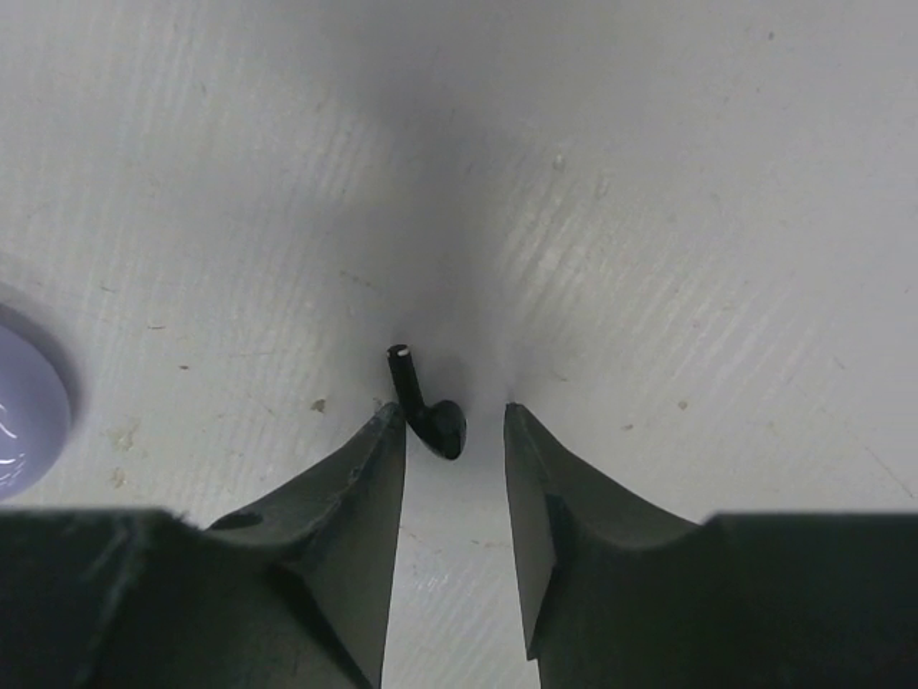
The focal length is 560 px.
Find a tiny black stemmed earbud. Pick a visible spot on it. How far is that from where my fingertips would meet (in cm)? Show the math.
Where the fingertips would meet: pixel (455, 414), depth: about 14.9 cm
Tiny black stemmed earbud: pixel (433, 416), depth: about 15.0 cm
Ahead = object depth - fingertip depth = 15.0 - 14.9 = 0.1 cm
Right of the fingertips: about -0.6 cm
Down from the fingertips: about 0.1 cm
Total distance = sqrt(ahead^2 + right^2 + down^2) = sqrt(0.1^2 + (-0.6)^2 + 0.1^2) = 0.6 cm
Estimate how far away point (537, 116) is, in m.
0.126
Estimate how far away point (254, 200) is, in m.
0.128
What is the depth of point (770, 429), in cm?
16.4
